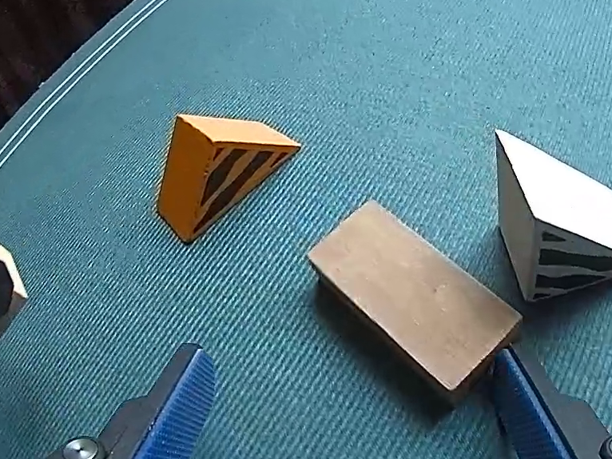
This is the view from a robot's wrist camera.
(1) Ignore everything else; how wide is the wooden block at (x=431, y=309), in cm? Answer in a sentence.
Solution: For the wooden block at (x=431, y=309), the width is 2.8 cm.
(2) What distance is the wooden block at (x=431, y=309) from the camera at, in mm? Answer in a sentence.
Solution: The camera is separated from the wooden block at (x=431, y=309) by 124 mm.
